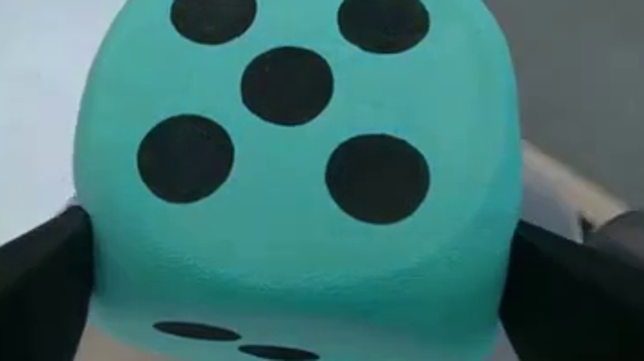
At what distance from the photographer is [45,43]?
255mm

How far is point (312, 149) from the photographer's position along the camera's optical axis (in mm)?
92

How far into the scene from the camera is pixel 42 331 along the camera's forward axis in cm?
8.0

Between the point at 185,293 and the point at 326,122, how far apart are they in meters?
0.035

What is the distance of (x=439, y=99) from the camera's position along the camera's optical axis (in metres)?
0.094

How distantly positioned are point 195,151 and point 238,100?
0.43 inches

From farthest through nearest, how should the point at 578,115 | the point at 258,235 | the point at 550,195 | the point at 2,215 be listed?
the point at 578,115
the point at 2,215
the point at 550,195
the point at 258,235

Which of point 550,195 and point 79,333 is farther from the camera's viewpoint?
point 550,195

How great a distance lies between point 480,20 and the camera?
0.332ft

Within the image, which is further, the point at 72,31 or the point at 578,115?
the point at 578,115

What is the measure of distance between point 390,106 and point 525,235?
0.100 feet

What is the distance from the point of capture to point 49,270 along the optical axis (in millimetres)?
81

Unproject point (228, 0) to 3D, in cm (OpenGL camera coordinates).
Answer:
(-1.7, 3.2, -10.1)

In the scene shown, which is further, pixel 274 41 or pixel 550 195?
pixel 550 195

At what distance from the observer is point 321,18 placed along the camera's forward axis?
0.099m

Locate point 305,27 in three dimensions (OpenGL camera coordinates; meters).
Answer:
(-0.003, 0.026, -0.098)

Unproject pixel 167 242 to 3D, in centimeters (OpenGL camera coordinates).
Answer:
(-2.4, -1.0, -8.9)

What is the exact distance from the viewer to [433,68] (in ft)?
0.314

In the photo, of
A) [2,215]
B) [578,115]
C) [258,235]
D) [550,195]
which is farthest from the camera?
[578,115]

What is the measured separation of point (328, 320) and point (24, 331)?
0.044m

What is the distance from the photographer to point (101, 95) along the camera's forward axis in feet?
0.315

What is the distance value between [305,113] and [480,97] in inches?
1.09
